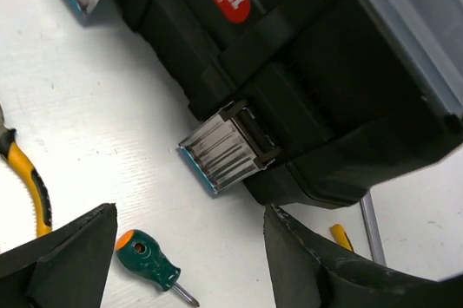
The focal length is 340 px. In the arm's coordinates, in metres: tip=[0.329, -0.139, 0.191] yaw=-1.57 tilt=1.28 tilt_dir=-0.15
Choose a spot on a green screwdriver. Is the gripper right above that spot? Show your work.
Green screwdriver: at (148, 263)
Going straight down, the gripper lands at: (105, 256)
Offset right in the image: about 0.030 m
Offset up in the image: about -0.007 m
Image right, in the arm's axes = (cos(yaw), sin(yaw)) = (cos(-1.57), sin(-1.57)) = (0.001, -1.000)
Image up, in the arm's axes = (-sin(yaw), cos(yaw)) = (1.000, 0.001)
Move = offset right * image right + offset up * image up = 0.030 * (0.001, -1.000) + (-0.007) * (1.000, 0.001) = (-0.007, -0.030) m
Target = tip + move = (0.329, -0.139) + (-0.007, -0.030) = (0.322, -0.169) m
Length of the move = sqrt((-0.007)^2 + (-0.030)^2) = 0.031 m
Lined up (within 0.02 m)? 0.031 >= 0.02, so no
